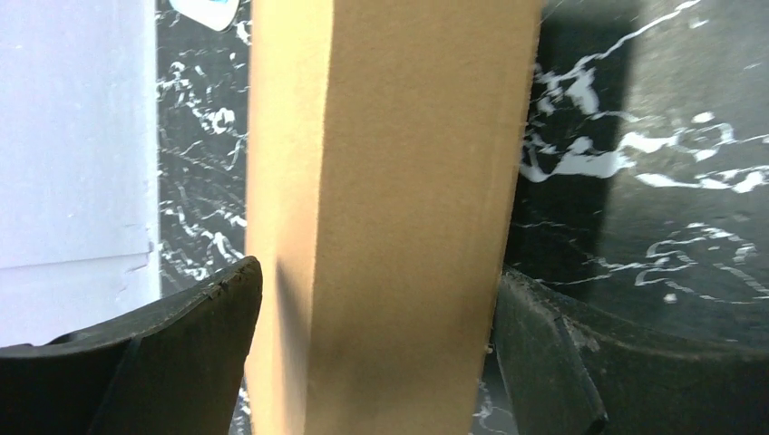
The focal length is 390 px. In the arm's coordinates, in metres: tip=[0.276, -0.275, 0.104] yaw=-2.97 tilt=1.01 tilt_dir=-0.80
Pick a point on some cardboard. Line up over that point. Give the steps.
Cardboard: at (391, 79)
Where the gripper would land: (371, 267)
Error right in the image ≈ 0.031 m
Error up in the image ≈ 0.060 m
Image right, in the arm's axes = (cos(yaw), sin(yaw)) = (cos(-2.97), sin(-2.97)) = (-0.985, -0.171)
Image up, in the arm's axes = (-sin(yaw), cos(yaw)) = (0.171, -0.985)
Move = error right * image right + error up * image up = 0.031 * (-0.985, -0.171) + 0.060 * (0.171, -0.985) = (-0.020, -0.064) m
Target = tip + move = (0.276, -0.275) + (-0.020, -0.064) = (0.256, -0.339) m
Length of the move = sqrt((-0.020)^2 + (-0.064)^2) = 0.067 m
Already lined up (within 0.02 m)? 0.067 >= 0.02, so no
